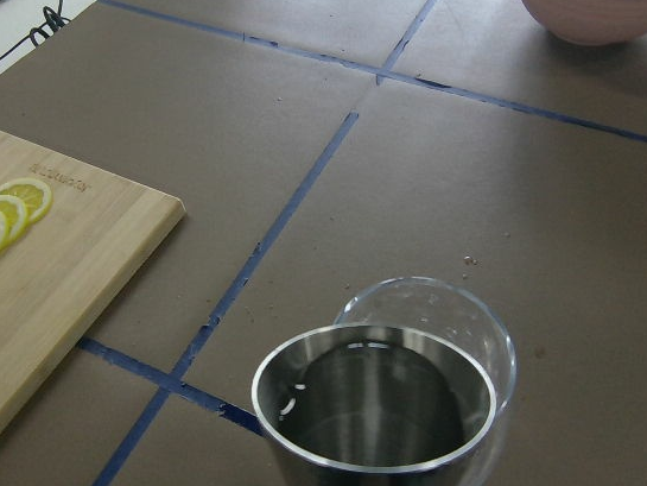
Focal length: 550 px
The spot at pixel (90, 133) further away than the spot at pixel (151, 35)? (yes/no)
no
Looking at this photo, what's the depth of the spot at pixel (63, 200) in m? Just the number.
0.484
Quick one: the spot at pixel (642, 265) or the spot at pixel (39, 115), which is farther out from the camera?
spot at pixel (39, 115)
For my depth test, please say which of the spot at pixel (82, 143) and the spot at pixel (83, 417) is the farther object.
spot at pixel (82, 143)
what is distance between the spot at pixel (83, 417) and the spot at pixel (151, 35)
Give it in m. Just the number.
0.468
